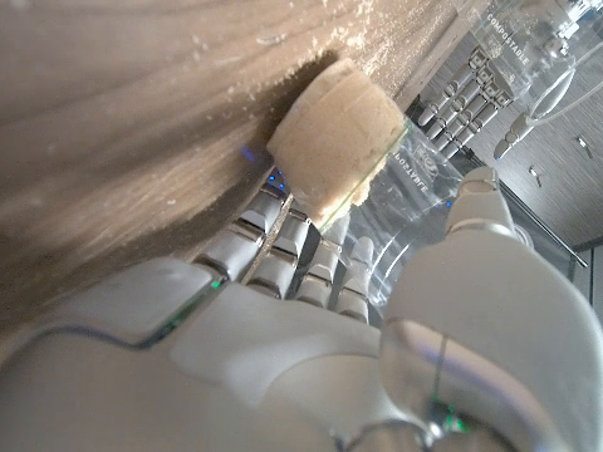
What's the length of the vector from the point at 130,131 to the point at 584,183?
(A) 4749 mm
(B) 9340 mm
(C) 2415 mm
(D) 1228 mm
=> (C)
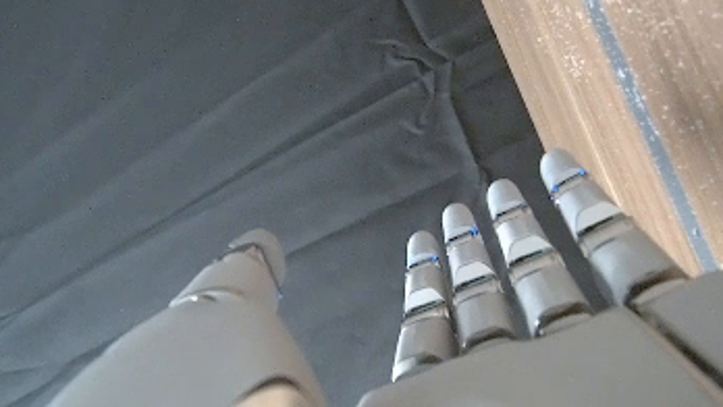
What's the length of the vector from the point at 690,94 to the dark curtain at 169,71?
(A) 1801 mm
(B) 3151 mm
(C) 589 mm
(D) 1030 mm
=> (C)
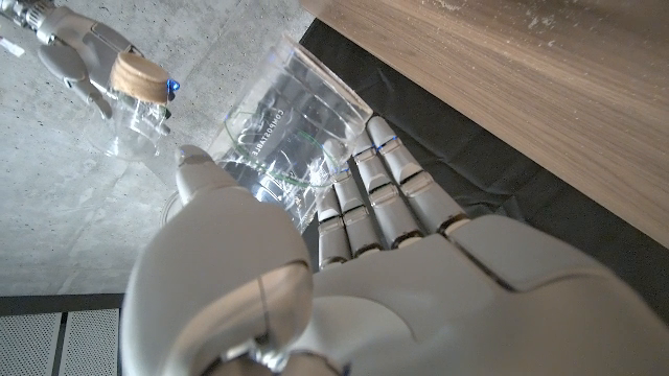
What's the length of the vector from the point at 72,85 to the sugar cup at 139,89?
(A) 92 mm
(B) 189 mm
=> (A)
